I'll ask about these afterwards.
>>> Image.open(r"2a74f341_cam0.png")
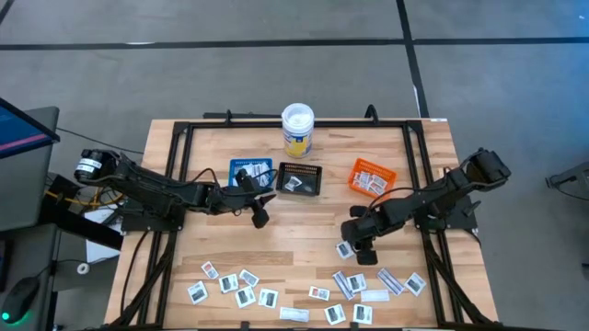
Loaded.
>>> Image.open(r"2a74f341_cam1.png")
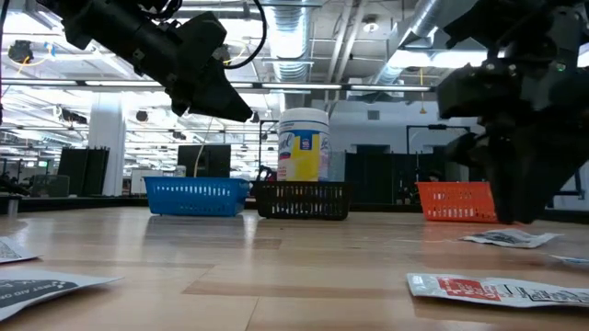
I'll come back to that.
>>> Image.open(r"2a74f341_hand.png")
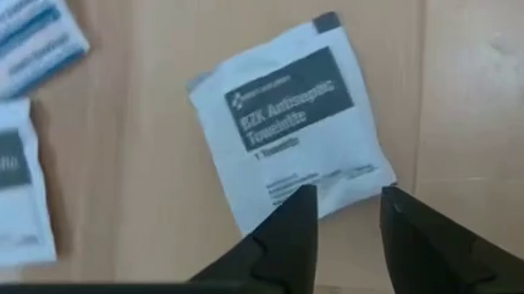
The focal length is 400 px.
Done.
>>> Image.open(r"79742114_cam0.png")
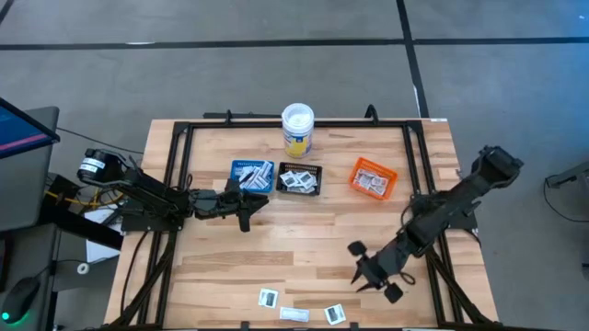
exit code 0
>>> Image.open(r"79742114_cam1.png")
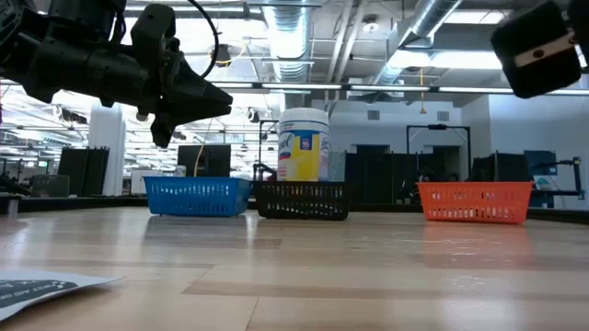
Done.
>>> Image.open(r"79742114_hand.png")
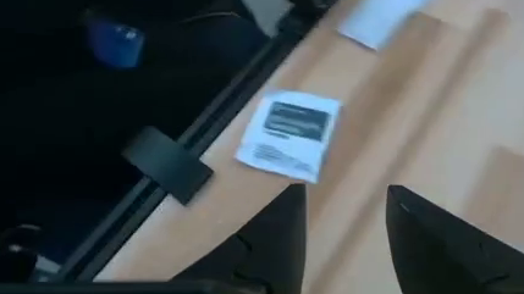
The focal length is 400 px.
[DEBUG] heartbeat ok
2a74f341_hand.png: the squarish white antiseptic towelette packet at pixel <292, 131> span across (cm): 5.1
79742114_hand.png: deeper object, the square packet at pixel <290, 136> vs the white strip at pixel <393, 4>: white strip
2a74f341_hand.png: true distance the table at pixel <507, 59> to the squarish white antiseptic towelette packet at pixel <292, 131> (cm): 6.5
